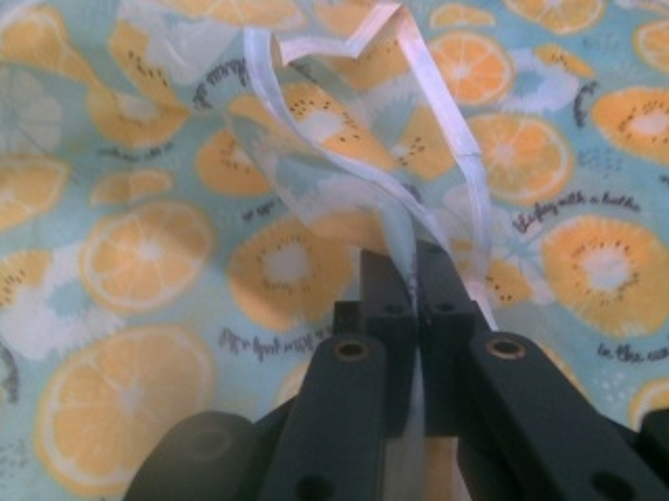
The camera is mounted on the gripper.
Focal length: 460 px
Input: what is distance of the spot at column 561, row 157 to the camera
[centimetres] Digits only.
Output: 17.0
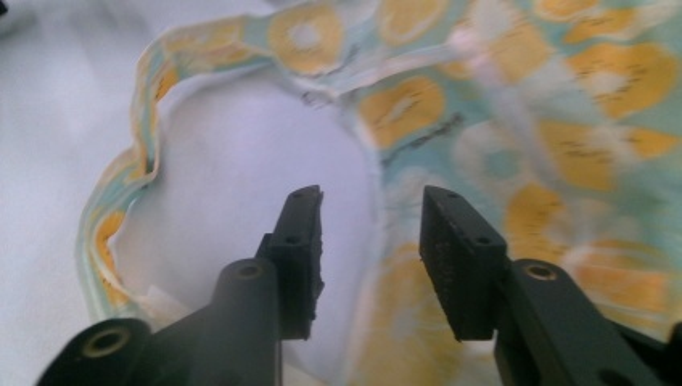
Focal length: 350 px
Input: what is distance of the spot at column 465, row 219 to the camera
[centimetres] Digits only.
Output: 8.0
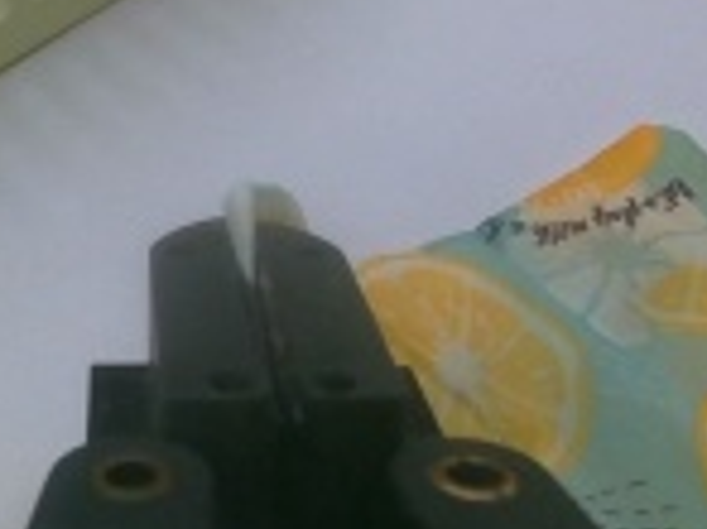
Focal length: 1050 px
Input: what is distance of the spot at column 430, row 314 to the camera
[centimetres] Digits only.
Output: 22.2
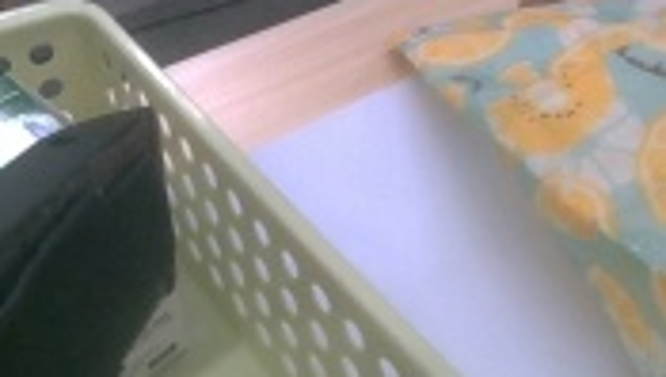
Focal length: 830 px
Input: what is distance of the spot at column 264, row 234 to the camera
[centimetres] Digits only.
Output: 25.3
